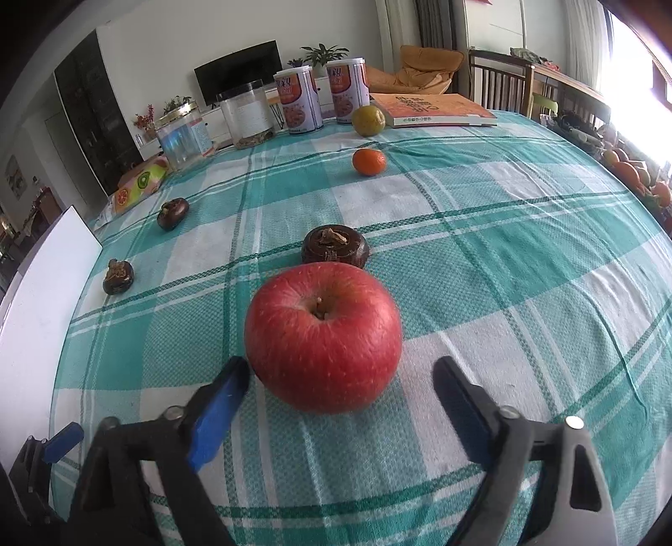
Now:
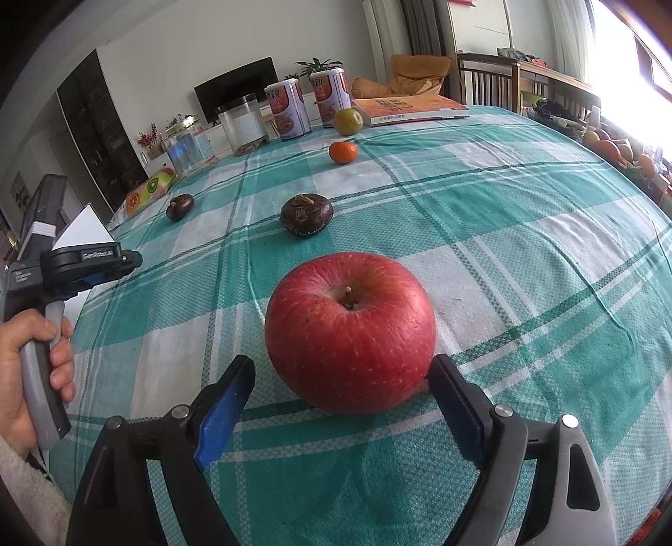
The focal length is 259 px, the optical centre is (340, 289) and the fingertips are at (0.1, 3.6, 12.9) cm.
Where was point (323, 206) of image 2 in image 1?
[358, 246]
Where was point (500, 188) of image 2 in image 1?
[545, 229]
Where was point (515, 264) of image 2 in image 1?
[564, 337]
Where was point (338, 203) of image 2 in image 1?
[371, 235]
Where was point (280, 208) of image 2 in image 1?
[298, 236]
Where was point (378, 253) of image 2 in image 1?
[426, 317]
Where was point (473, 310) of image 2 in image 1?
[524, 397]
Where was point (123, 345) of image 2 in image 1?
[118, 396]
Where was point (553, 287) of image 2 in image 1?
[594, 363]
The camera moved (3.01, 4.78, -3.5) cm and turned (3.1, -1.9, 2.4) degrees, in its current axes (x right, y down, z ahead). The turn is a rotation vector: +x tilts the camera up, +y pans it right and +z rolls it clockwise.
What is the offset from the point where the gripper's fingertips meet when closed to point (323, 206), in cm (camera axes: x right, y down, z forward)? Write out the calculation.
In image 1: (358, 246)
Lens distortion: too large to triangulate
Depth ~ 19.9 cm
Right of the camera ~ -1.3 cm
Down from the camera ~ -6.6 cm
Offset = (right, down, depth) - fingertips = (-1.3, -6.6, 19.9) - (0.1, 3.6, 12.9) = (-1.4, -10.2, 7.0) cm
If I closed now, would that point be between the fingertips? no
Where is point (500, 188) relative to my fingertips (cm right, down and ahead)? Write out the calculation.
In image 1: (545, 229)
Lens distortion: too large to triangulate
Depth ~ 20.5 cm
Right of the camera ~ 15.8 cm
Down from the camera ~ -9.9 cm
Offset = (right, down, depth) - fingertips = (15.8, -9.9, 20.5) - (0.1, 3.6, 12.9) = (15.7, -13.5, 7.6) cm
If I closed now, would that point be between the fingertips? no
